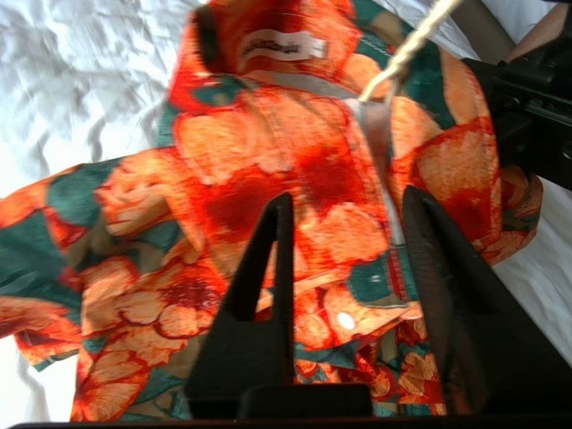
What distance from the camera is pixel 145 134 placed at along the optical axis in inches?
20.35

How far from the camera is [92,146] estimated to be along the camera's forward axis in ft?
1.63

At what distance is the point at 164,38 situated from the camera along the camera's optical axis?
594 millimetres

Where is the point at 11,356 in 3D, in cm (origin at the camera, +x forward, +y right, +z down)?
(38.1, -26.0, 13.4)

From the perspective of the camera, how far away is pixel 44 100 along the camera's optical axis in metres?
0.51

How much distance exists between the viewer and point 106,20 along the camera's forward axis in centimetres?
59.2

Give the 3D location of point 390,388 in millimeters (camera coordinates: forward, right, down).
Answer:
(425, 117, 196)

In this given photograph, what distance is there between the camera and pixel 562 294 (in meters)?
0.53

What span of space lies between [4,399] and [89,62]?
0.42 metres

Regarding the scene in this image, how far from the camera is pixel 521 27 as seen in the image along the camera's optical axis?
3.856 feet

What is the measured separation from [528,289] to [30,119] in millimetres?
692

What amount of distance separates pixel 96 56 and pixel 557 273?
73.1 centimetres

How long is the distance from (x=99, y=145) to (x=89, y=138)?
0.052 feet

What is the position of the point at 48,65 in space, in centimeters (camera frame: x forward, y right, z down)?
(54.0, -31.8, -20.0)

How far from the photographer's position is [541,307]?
1.681 feet

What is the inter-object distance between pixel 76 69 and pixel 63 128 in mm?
100

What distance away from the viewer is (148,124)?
525mm
